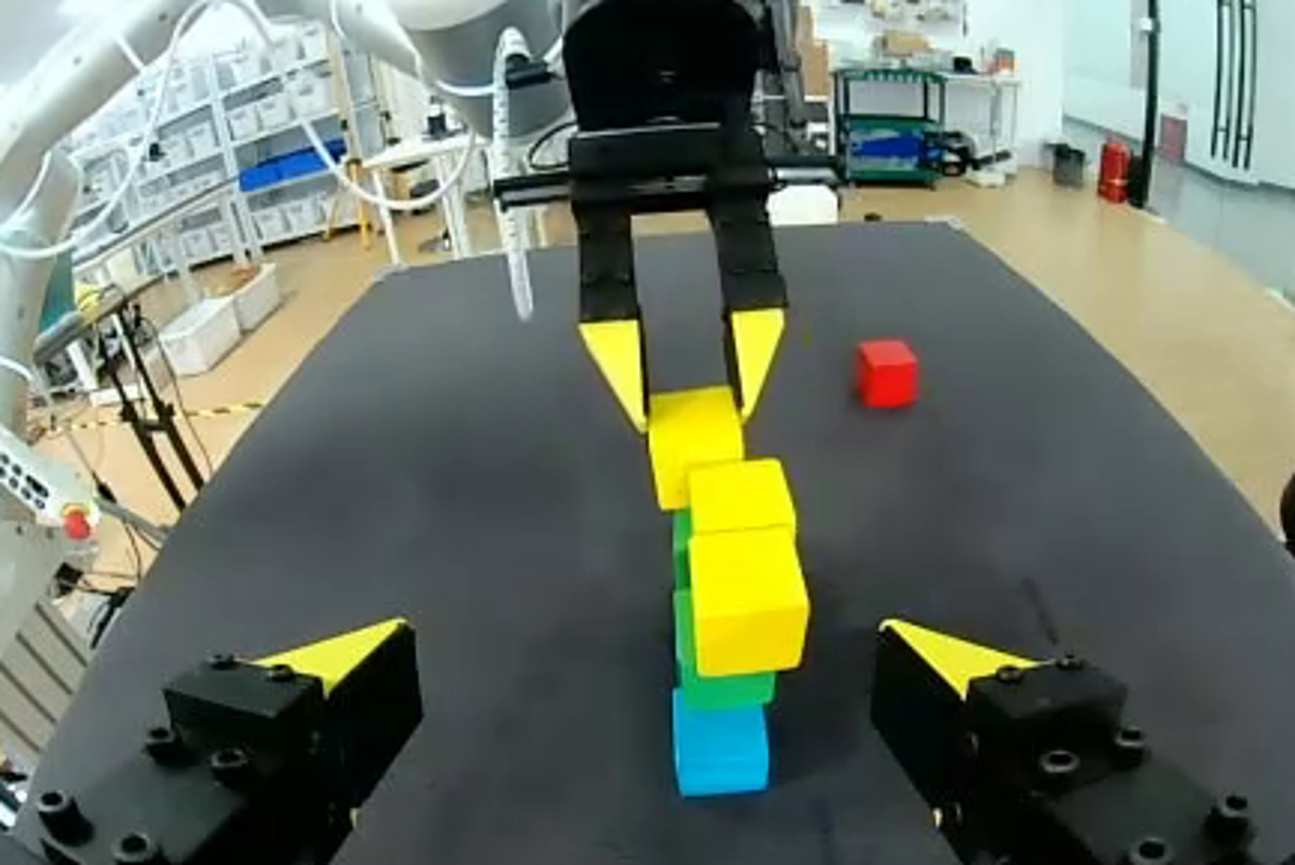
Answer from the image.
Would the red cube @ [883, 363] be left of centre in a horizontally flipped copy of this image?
Yes.
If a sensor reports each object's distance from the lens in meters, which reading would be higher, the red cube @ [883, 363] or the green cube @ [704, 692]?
The red cube.
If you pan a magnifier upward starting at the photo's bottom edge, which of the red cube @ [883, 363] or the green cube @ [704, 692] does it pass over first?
The green cube.
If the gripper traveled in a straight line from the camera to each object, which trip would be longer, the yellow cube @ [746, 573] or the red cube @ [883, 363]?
The red cube.
